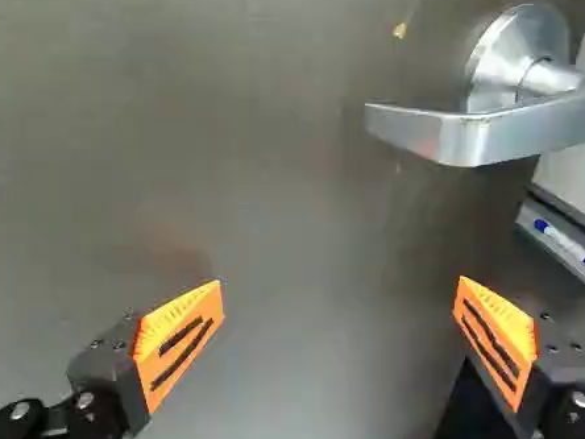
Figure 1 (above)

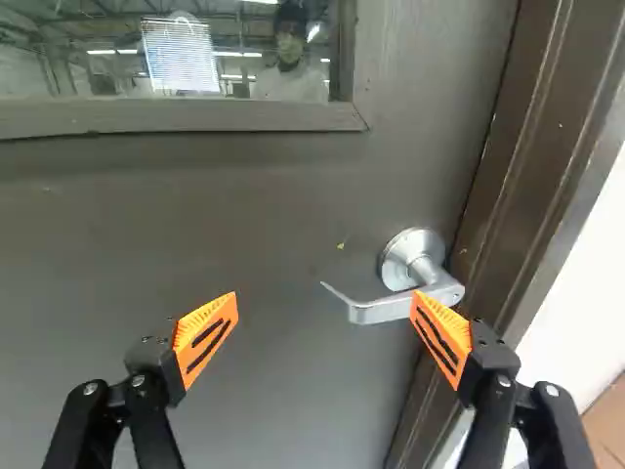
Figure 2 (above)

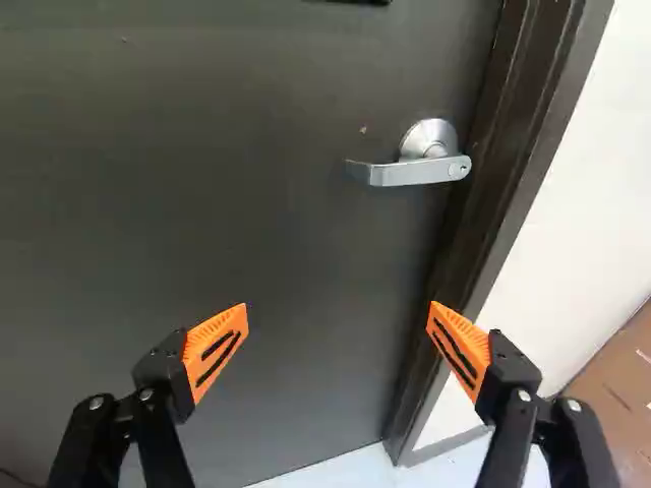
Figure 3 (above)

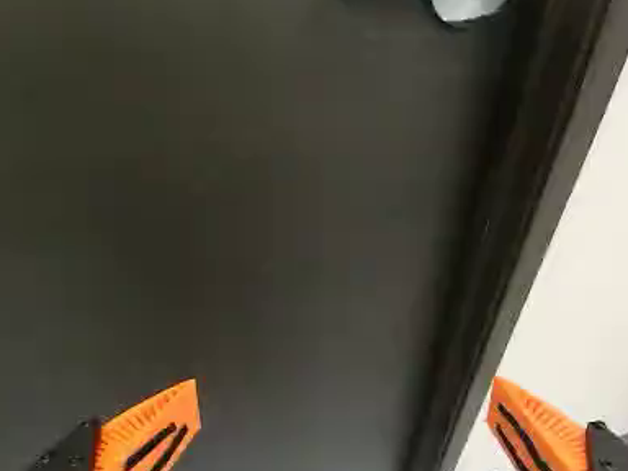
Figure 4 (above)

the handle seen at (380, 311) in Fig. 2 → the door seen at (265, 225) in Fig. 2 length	131 mm.
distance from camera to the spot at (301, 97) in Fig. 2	186 mm.
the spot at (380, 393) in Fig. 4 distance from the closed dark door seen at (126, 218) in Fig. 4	482 mm.
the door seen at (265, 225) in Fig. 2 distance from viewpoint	214 mm.
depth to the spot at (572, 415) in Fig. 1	89 mm.
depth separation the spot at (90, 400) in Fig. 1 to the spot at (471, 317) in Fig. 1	45 mm.
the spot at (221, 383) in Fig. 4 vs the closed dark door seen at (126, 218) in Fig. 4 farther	The spot at (221, 383) in Fig. 4.
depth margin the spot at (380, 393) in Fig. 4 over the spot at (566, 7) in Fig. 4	294 mm.
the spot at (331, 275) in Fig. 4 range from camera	487 mm.
